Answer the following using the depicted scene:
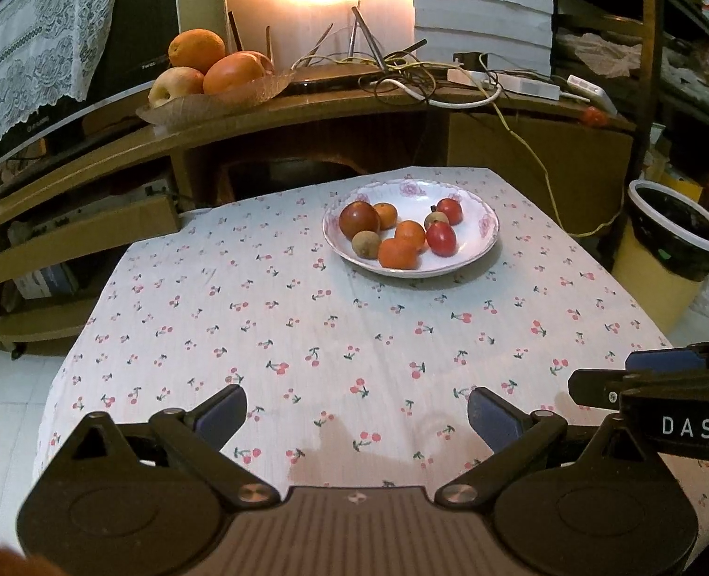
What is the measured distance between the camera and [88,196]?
43.3 centimetres

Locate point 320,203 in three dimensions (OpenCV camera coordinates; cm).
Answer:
(-4.5, -11.2, 44.8)

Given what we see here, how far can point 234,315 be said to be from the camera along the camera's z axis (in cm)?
30.1

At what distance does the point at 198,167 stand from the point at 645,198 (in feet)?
2.786

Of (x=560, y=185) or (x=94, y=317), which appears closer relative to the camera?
(x=94, y=317)

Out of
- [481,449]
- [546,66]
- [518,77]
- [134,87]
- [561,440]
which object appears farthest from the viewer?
[546,66]

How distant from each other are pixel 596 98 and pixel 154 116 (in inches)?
32.06

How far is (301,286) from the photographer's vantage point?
1.069 feet

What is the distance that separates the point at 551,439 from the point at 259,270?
12.52 inches

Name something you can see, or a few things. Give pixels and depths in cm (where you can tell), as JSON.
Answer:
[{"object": "glossy white plate", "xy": [487, 227], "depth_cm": 33.0}, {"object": "lace cloth", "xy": [31, 54]}]

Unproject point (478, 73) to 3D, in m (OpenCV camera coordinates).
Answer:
(0.226, -0.401, 0.527)

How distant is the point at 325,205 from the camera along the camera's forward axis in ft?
1.445

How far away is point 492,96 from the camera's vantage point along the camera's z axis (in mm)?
441

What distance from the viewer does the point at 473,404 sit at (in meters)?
0.131

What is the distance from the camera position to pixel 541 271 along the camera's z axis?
31.0 centimetres

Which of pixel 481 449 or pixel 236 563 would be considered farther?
pixel 481 449

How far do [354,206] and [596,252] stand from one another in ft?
2.401

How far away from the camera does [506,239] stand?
14.03 inches
